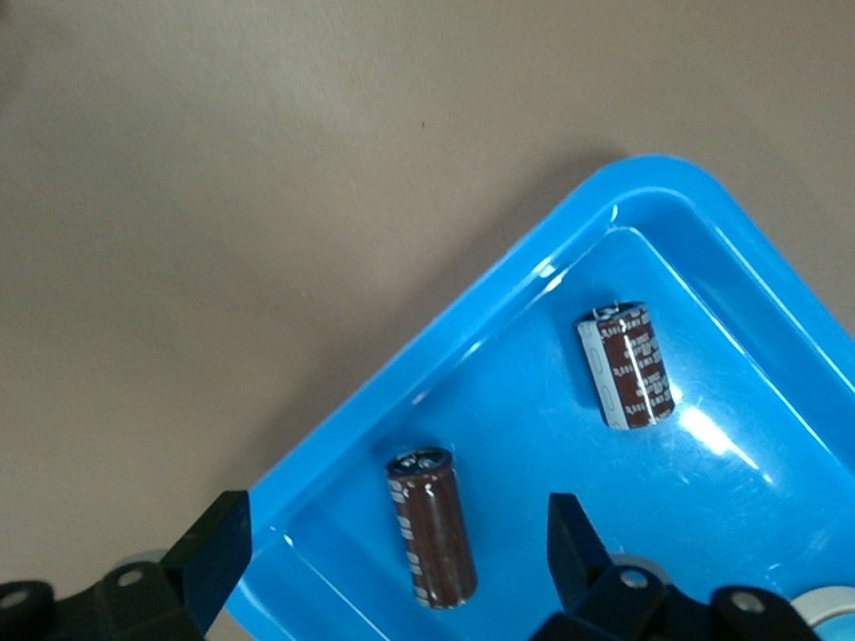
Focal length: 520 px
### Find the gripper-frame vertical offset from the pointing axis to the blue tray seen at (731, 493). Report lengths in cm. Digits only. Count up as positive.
-2.1

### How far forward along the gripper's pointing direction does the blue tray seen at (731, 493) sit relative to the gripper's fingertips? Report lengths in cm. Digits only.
7.1

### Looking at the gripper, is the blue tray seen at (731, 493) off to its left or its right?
right

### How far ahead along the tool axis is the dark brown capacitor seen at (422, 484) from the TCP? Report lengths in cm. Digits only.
4.6

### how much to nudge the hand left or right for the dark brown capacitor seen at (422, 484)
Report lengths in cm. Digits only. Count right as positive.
0.7

